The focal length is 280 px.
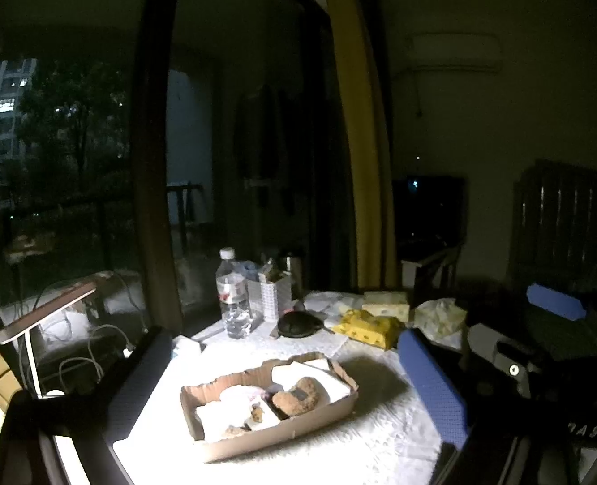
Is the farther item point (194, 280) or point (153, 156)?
point (194, 280)

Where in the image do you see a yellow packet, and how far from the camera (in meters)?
[370,329], 0.581 meters

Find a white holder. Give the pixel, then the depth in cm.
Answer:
(276, 298), 71.0 cm

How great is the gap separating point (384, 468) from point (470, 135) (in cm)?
225.2

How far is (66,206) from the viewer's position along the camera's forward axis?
1.371ft

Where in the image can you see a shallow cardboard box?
(276,441)

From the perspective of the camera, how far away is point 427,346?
92mm

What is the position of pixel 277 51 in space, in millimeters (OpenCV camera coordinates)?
(-76, -831, 979)

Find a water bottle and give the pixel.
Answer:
[234,295]

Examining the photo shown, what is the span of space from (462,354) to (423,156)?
1831 mm

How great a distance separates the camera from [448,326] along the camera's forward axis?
1.928 ft

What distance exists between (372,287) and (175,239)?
2.660ft

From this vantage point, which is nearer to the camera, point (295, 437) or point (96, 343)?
point (295, 437)

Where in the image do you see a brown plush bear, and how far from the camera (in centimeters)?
[298, 398], 36.6 centimeters

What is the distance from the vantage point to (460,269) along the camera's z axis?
1.937 m

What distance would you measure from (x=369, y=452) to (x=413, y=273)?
1.097 m

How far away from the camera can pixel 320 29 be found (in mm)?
1146

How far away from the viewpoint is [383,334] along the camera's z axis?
1.852 feet

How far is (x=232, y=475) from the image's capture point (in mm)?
267

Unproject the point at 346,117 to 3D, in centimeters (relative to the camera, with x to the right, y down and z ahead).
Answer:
(19.1, -48.4, 97.4)

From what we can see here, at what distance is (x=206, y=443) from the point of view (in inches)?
10.40

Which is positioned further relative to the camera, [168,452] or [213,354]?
[213,354]
